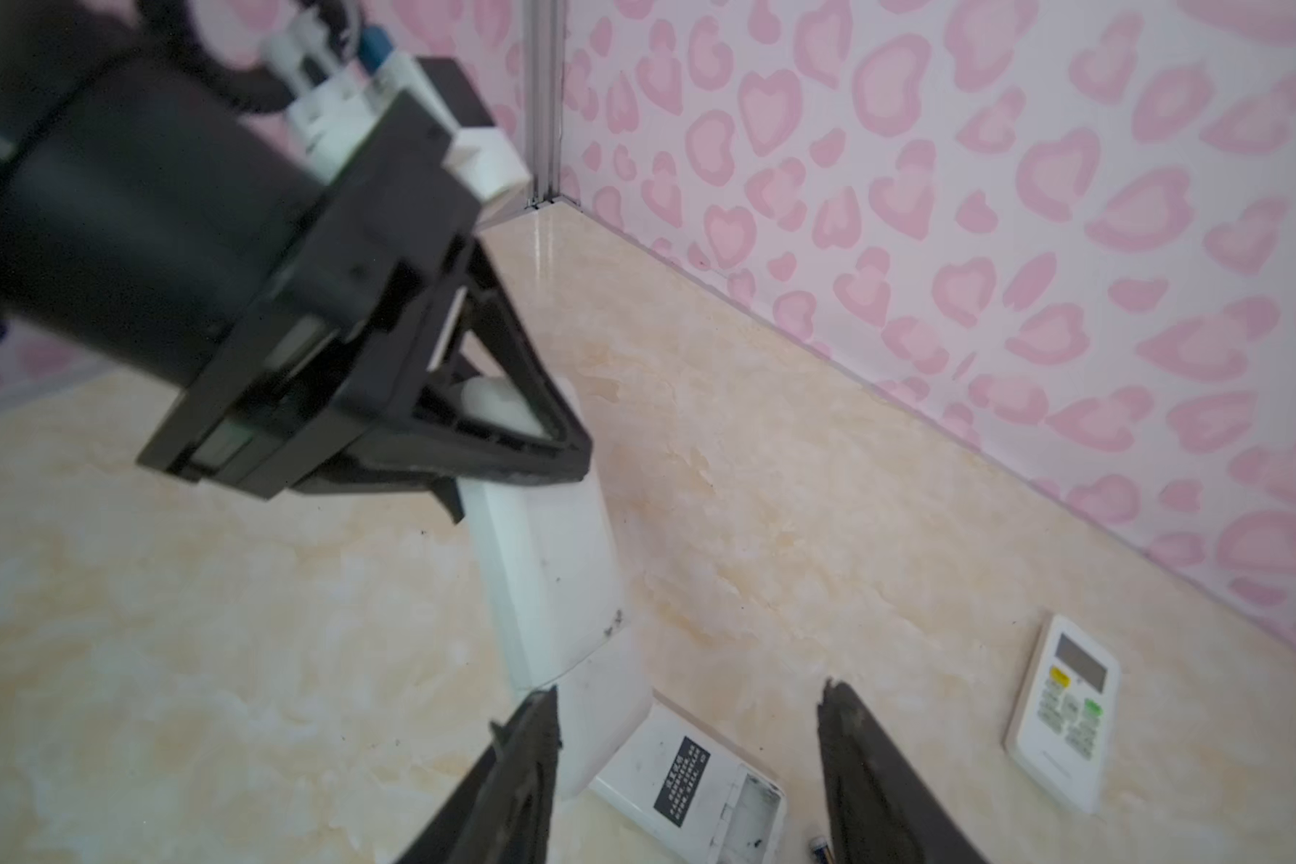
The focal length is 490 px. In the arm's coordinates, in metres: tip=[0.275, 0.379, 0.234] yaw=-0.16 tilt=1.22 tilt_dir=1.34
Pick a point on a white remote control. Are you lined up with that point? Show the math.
White remote control: at (1064, 718)
Spot straight below the gripper: (595, 845)
Gap right in the image ~ 0.318 m
Gap up in the image ~ 0.068 m
Image right, in the arm's axes = (cos(yaw), sin(yaw)) = (cos(-0.16), sin(-0.16)) = (0.987, -0.159)
Image up, in the arm's axes = (-sin(yaw), cos(yaw)) = (0.159, 0.987)
Move = gap right * image right + gap up * image up = 0.318 * (0.987, -0.159) + 0.068 * (0.159, 0.987) = (0.325, 0.017) m
Goal = tip + move = (0.275, 0.379) + (0.325, 0.017) = (0.600, 0.396) m
Length of the move = sqrt(0.325**2 + 0.017**2) = 0.325 m
Lined up (within 0.02 m)? 0.325 >= 0.02, so no
